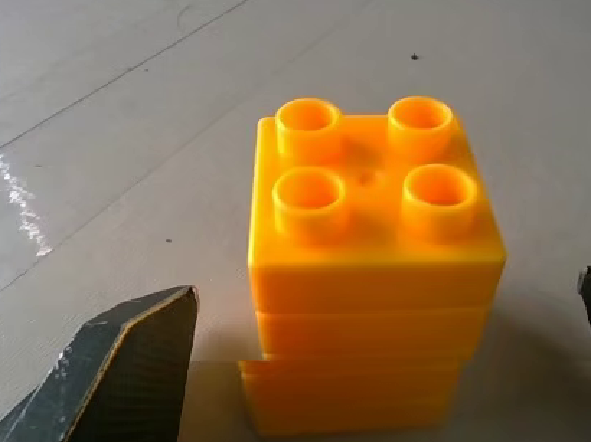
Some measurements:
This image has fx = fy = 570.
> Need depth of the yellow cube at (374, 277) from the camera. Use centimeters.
7.1 centimeters
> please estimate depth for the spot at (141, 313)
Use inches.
3.2 inches
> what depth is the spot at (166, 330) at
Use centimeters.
8.5 centimeters
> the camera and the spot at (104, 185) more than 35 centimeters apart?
no
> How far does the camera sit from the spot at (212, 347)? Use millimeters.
108 millimeters
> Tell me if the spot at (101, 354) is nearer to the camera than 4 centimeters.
no
